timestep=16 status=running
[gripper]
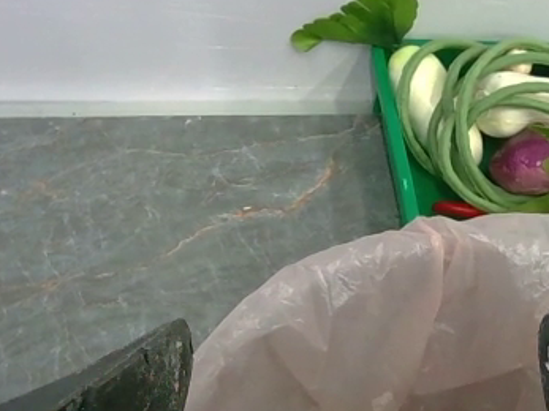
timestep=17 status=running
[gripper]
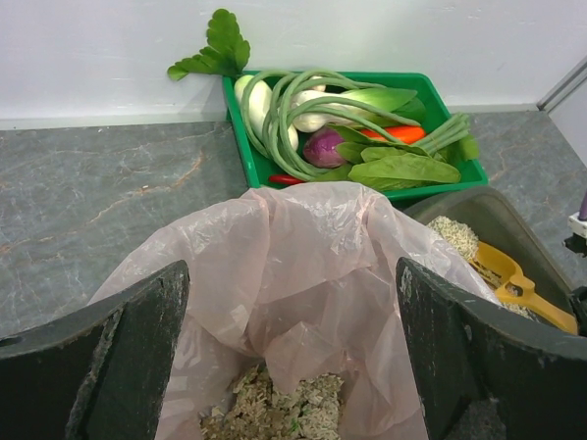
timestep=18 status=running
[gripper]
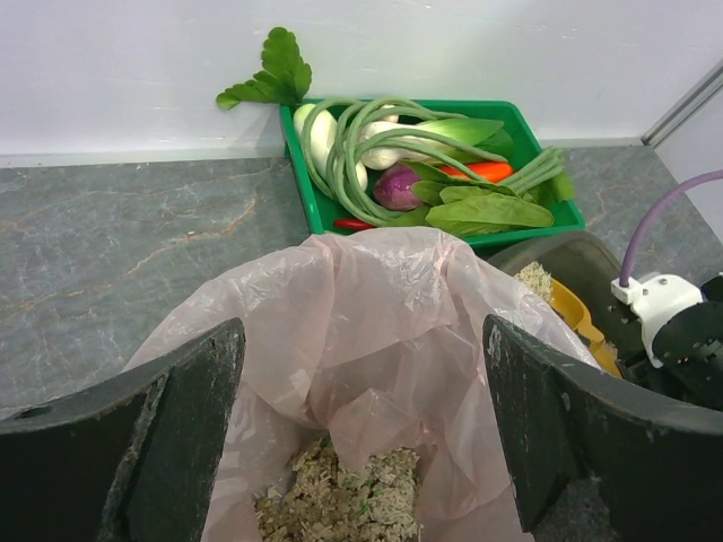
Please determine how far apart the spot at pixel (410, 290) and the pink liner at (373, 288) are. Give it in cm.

About 2 centimeters apart.

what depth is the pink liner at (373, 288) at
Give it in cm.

Its depth is about 23 centimeters.

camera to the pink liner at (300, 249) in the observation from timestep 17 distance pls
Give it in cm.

The depth is 23 centimeters.

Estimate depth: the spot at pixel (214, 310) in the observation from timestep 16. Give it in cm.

Looks like 50 centimeters.

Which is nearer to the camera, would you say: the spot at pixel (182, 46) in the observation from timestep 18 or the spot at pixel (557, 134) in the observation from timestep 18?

That's the spot at pixel (182, 46) in the observation from timestep 18.

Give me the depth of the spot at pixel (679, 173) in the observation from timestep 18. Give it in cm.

84 centimeters, roughly.

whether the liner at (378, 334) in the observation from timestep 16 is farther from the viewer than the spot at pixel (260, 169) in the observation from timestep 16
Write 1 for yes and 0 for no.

0

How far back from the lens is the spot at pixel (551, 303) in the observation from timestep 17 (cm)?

Estimated at 52 centimeters.

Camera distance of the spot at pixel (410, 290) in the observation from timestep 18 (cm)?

Roughly 22 centimeters.

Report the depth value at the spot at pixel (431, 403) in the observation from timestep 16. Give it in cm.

Approximately 29 centimeters.

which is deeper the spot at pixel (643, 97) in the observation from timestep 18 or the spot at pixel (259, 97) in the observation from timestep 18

The spot at pixel (643, 97) in the observation from timestep 18 is further away.

